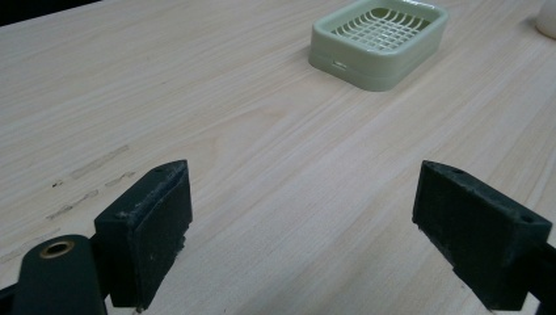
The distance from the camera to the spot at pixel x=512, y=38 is 297 mm.
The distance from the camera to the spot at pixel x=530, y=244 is 64 mm.
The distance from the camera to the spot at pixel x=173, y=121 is 224 mm.
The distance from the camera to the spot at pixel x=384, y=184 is 181 mm.
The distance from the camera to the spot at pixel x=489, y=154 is 195 mm.
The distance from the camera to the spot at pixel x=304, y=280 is 144 mm.
